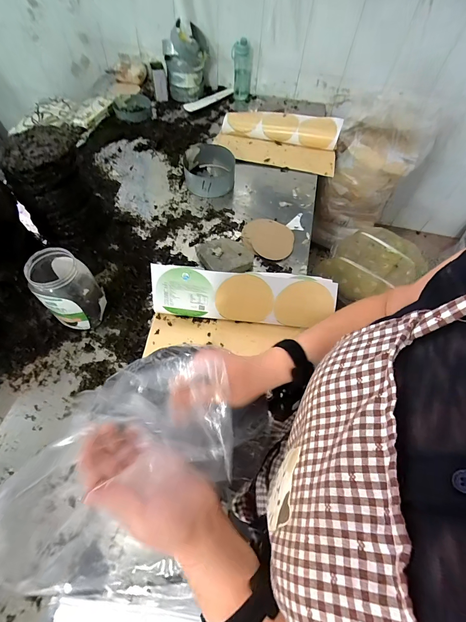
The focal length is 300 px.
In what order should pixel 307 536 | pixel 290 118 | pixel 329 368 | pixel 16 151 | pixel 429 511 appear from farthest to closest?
pixel 290 118 → pixel 16 151 → pixel 329 368 → pixel 307 536 → pixel 429 511

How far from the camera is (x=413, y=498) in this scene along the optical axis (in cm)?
16.0

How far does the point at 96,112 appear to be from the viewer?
1.254 meters

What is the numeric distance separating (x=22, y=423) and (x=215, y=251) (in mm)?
662

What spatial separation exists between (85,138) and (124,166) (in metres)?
0.225

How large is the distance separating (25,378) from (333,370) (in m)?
0.787

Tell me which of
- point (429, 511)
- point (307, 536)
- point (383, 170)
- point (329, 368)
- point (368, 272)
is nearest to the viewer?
point (429, 511)

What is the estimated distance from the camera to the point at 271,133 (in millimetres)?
1263

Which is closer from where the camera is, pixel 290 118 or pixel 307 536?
pixel 307 536

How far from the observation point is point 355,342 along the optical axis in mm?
253

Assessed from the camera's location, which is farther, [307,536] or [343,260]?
[343,260]

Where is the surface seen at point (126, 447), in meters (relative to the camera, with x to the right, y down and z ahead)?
(-0.107, 0.137, 0.302)

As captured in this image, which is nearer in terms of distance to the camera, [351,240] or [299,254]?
[299,254]

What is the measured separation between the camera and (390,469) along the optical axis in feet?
0.561

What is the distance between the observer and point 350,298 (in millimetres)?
1152

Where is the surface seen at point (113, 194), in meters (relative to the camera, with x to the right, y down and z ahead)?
(-0.437, -0.425, 1.093)

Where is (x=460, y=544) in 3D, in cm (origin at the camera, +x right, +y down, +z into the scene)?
(10.5, 10.7, 13.8)

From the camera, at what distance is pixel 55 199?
0.836 metres

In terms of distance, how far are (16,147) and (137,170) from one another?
425mm

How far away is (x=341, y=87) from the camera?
4.641 feet

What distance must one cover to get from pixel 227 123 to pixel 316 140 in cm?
38.5

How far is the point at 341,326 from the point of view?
0.386 meters

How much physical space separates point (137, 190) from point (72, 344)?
615 millimetres
